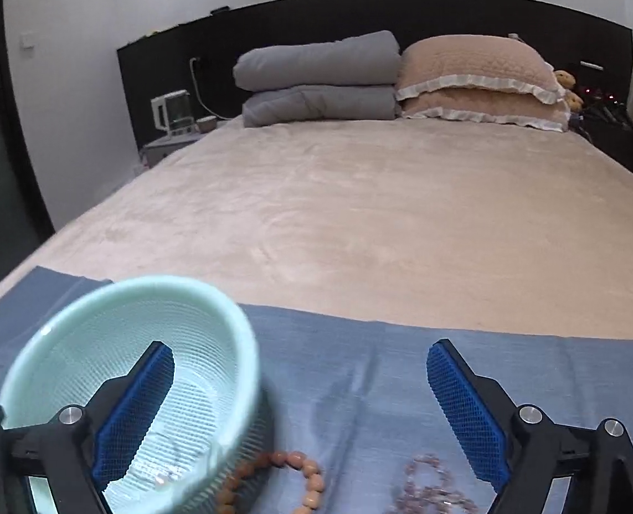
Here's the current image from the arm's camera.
- From the camera, how far is the spot at (x=74, y=245) in cm? Round it.
- 53 cm.
- Compute the depth of the spot at (x=70, y=143) in camera coordinates. Report lengths in cm. Round it.
- 143 cm.
- Find the distance between the spot at (x=153, y=279) and the spot at (x=506, y=234). Report lengths in cm. Round it.
- 43 cm.
